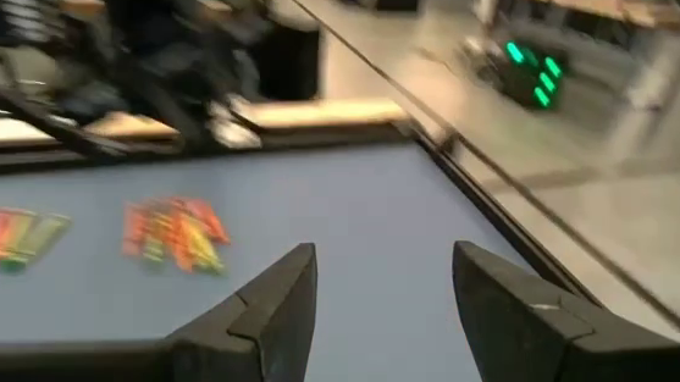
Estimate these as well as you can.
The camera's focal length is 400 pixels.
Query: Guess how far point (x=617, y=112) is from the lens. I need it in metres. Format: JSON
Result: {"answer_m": 2.950}
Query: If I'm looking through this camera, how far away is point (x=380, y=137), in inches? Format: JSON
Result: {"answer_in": 26.7}
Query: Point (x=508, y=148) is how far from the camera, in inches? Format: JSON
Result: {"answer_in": 103.4}
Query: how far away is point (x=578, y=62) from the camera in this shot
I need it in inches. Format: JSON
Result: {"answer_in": 124.2}
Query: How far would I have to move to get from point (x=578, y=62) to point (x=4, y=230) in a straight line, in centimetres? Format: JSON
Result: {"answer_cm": 371.8}
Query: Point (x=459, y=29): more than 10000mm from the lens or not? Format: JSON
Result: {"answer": false}
